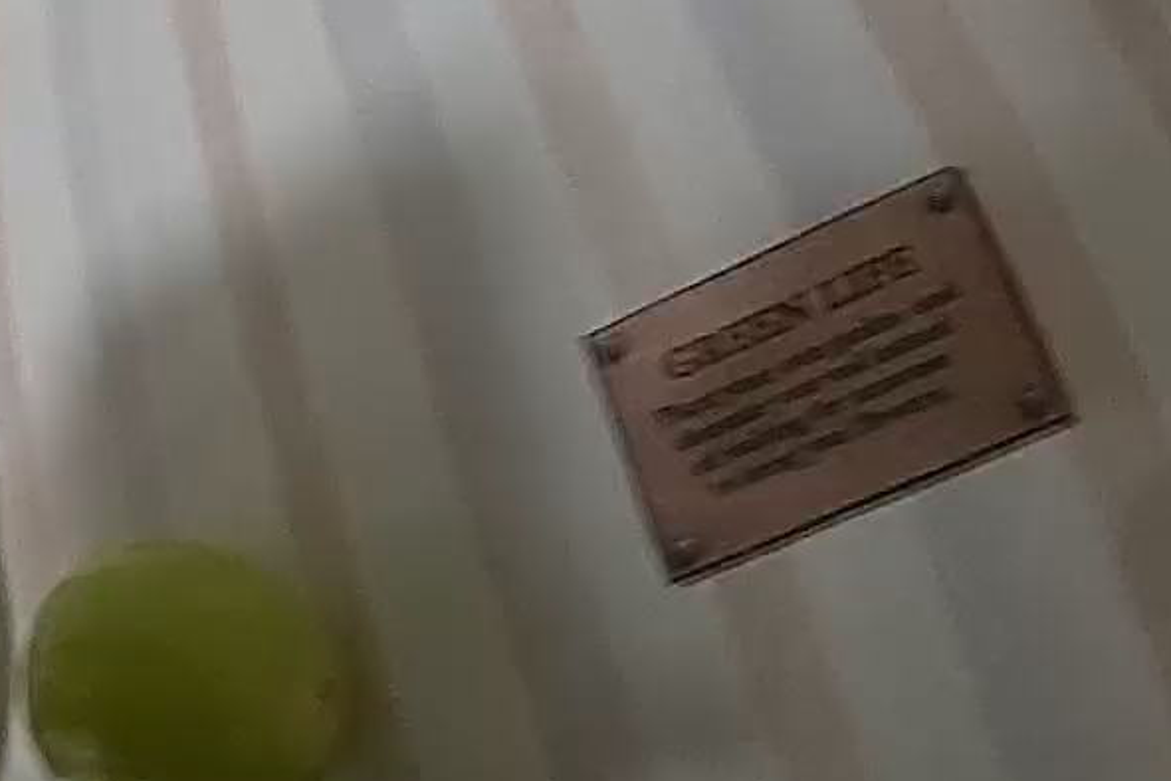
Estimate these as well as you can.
What would the brown card at (870, 351) measure tip to tip?
A) 0.758m B) 0.348m C) 0.073m D) 0.159m
Answer: C
How far into the scene is the brown card at (870, 351), counting from the camera?
A) 0.279m B) 0.199m
Answer: B
